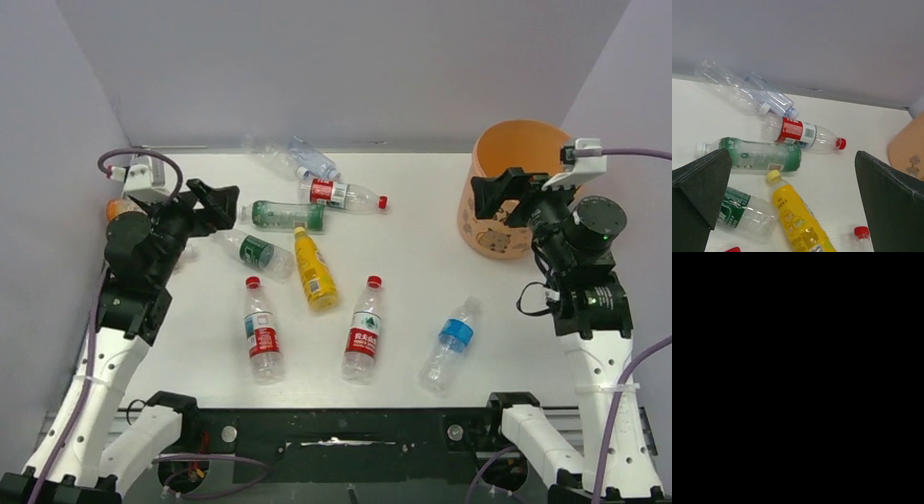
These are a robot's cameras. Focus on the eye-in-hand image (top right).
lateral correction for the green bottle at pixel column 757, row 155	left
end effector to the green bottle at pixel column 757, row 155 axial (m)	0.171
